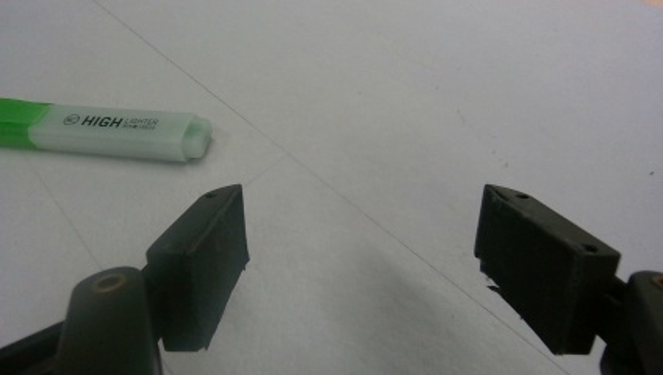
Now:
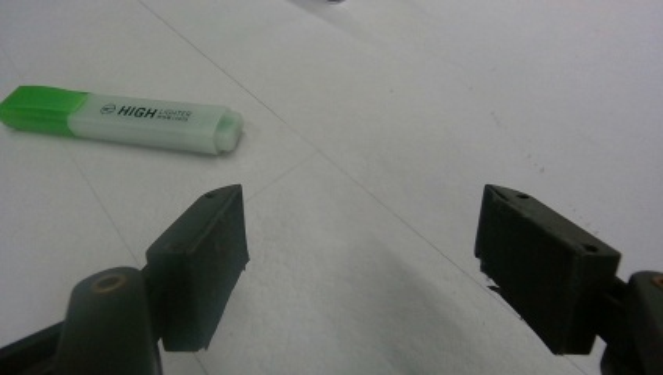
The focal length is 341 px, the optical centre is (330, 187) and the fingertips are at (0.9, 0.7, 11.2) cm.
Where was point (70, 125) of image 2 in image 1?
[31, 137]
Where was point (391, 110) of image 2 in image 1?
[360, 111]
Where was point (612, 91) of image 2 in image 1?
[570, 87]
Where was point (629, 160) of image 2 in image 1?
[587, 152]
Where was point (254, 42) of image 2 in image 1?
[222, 48]
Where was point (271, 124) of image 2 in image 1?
[240, 129]
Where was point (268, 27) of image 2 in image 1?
[236, 32]
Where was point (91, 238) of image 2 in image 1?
[56, 252]
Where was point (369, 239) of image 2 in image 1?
[341, 240]
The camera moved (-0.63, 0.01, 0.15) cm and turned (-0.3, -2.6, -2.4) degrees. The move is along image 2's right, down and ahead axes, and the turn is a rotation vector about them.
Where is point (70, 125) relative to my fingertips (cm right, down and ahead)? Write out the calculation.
Same point in image 1: (31, 137)
Lens distortion: small
Corrected for the turn = (31, 137) rotated by (0.3, 2.6, 2.4) degrees = (59, 125)
Disparity in x = 59 - 70 = -11 px
Pixels from centre = 59 - 330 = -271 px
Depth = (focal length × move right - pixels from centre × move ahead) / disparity = (341 × (-0.63) - (-271) × 0.15) / (-11) = (-214.83 - (-40.65)) / (-11) = -174.18 / (-11) = 15.8 cm
Right of the camera ≈ -12.2 cm
Down from the camera ≈ -2.9 cm
From the fingertips = (right, down, depth) - fingertips = (-12.2, -2.9, 15.8) - (0.9, 0.7, 11.2) = (-13.1, -3.6, 4.6) cm
Would closing now pinch that exact spot? no
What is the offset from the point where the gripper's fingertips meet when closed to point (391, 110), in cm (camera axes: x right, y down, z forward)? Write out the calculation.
Same point in image 1: (360, 111)
Lens distortion: small
Corrected for the turn = (360, 111) rotated by (0.3, 2.6, 2.4) degrees = (379, 110)
Disparity in x = 379 - 391 = -12 px
Pixels from centre = 379 - 330 = 49 px
Depth = (focal length × move right - pixels from centre × move ahead) / disparity = (341 × (-0.63) - 49 × 0.15) / (-12) = (-214.83 - 7.35) / (-12) = -222.18 / (-12) = 18.5 cm
Right of the camera = (x - centre x) × depth / focal length = (391 - 330) × 18.5 / 341 = 3.3 cm
Down from the camera = (y - centre y) × depth / focal length = (110 - 187) × 18.5 / 341 = -4.2 cm
From the fingertips = (right, down, depth) - fingertips = (3.3, -4.2, 18.5) - (0.9, 0.7, 11.2) = (2.4, -4.9, 7.3) cm
Would closing now pinch that exact spot? no
